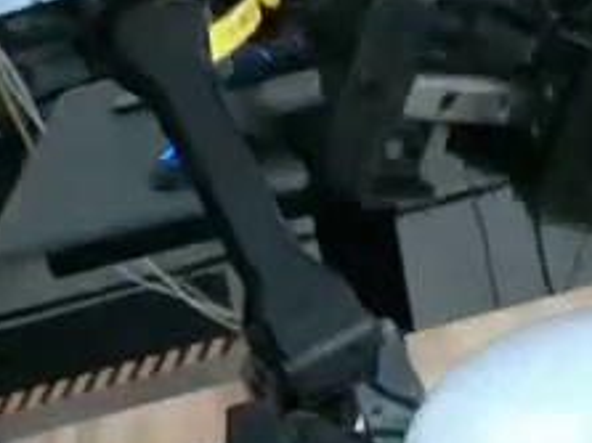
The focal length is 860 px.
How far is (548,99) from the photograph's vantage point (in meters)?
0.24

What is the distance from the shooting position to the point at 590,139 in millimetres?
238

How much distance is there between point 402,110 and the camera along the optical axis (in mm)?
217

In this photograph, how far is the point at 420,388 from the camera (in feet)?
2.23

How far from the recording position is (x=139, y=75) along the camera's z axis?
22.12 inches

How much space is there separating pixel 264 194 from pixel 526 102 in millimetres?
336

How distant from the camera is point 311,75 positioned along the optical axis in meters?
0.86

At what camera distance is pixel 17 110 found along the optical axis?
2649 millimetres

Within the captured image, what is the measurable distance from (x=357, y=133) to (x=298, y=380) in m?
0.34

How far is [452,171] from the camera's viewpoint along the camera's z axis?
0.24m

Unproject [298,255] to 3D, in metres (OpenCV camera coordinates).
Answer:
(0.000, 0.023, 0.564)

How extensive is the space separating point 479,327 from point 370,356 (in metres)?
0.23

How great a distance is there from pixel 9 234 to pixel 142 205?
155mm

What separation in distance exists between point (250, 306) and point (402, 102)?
34.9 cm

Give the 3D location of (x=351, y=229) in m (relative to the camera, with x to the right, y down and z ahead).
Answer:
(0.058, 0.010, 0.951)

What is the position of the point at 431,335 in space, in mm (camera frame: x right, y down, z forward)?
(118, 103, 775)

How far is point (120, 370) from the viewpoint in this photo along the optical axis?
237.6cm
